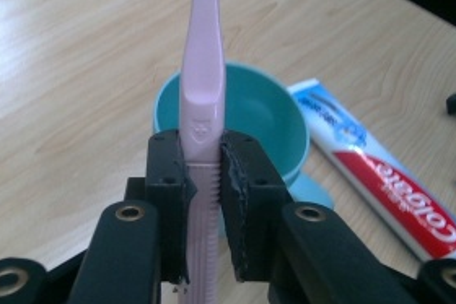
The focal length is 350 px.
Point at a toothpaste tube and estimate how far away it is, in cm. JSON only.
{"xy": [430, 230], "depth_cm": 25.4}
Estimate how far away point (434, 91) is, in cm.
37.4
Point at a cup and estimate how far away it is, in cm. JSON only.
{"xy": [263, 112], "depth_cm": 23.1}
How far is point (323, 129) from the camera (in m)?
0.303
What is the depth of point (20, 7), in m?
0.367
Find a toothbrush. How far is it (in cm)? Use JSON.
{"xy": [202, 80], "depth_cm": 9.4}
